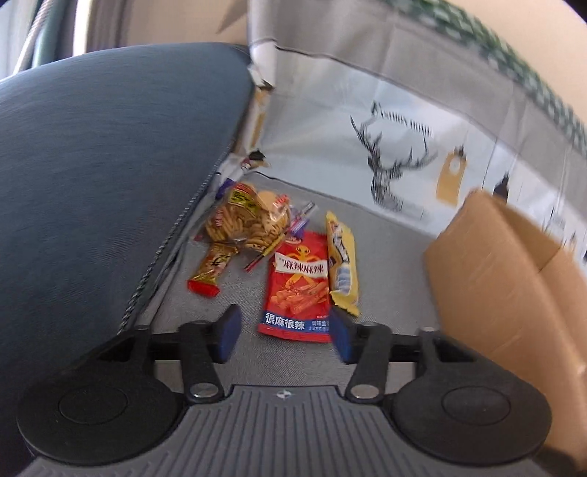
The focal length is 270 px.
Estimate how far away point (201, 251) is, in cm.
25.0
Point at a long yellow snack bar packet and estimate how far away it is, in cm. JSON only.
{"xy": [339, 236], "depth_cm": 27.9}
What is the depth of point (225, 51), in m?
0.328
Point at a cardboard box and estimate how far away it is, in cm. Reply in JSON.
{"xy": [510, 294], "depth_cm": 18.1}
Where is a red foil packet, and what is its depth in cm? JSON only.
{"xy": [298, 303], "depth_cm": 22.8}
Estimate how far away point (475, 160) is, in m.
0.466
